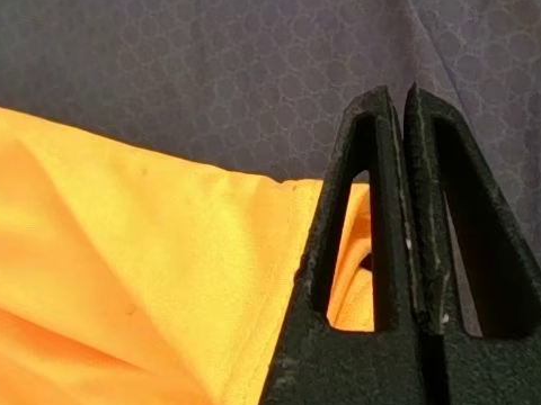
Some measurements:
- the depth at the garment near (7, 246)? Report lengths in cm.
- The depth is 26.9 cm.
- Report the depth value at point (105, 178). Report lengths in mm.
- The depth is 243 mm.
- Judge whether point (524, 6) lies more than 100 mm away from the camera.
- yes
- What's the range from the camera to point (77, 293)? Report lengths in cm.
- 26.3 cm.
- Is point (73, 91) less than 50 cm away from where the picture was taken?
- yes
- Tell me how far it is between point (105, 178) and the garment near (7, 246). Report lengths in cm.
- It comes to 5.3 cm.
